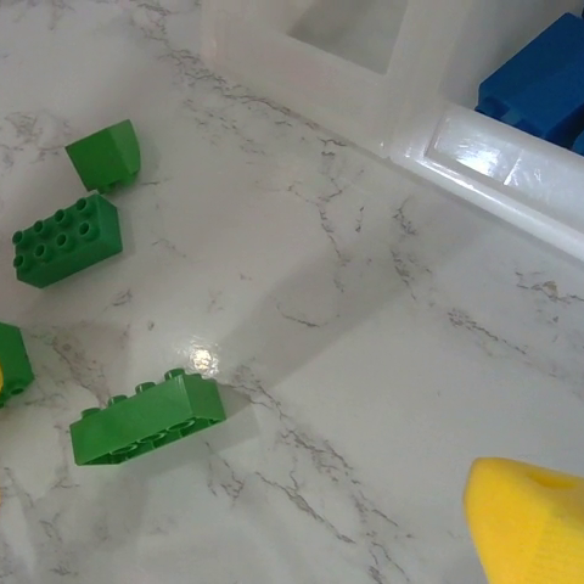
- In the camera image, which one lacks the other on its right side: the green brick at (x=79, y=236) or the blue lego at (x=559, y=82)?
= the blue lego
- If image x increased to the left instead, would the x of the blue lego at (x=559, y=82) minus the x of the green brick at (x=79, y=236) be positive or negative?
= negative
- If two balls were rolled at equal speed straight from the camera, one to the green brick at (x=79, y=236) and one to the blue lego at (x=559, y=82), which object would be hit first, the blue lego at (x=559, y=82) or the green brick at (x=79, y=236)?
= the blue lego
